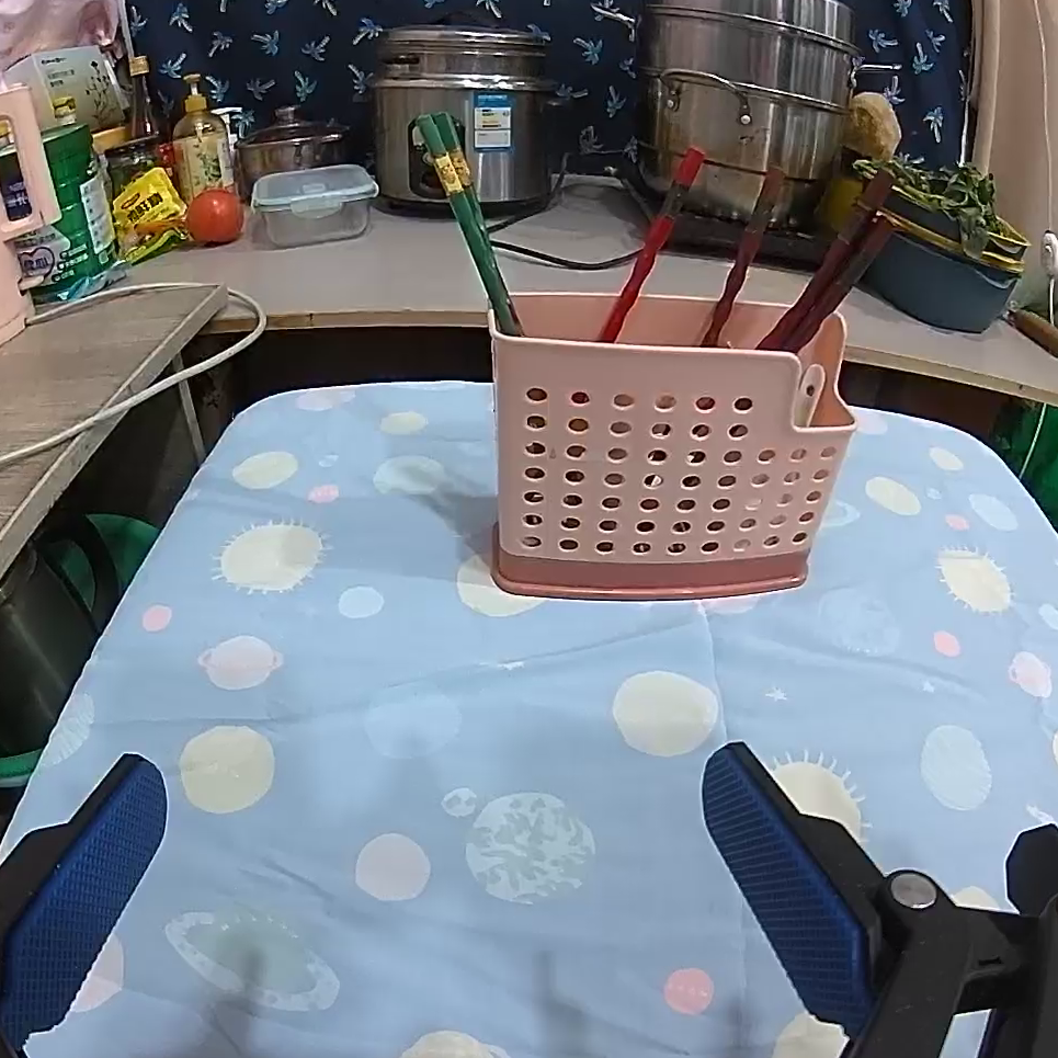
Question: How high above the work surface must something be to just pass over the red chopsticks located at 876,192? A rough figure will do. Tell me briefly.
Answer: Its top is 23 cm up.

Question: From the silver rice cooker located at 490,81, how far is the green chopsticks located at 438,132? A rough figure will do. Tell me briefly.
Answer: Roughly 57 cm in a straight line.

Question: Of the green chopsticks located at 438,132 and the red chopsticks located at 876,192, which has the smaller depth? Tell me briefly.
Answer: The red chopsticks, I think.

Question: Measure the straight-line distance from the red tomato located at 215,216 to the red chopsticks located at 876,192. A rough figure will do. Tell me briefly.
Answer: Somewhere around 76 cm.

